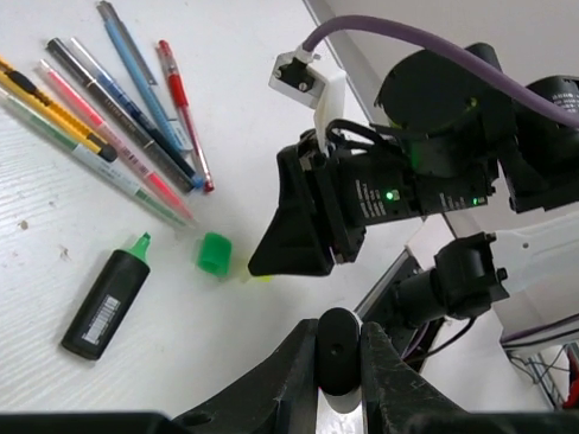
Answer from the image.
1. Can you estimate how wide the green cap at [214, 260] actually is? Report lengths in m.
0.024 m
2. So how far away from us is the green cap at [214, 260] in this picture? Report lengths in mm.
380 mm
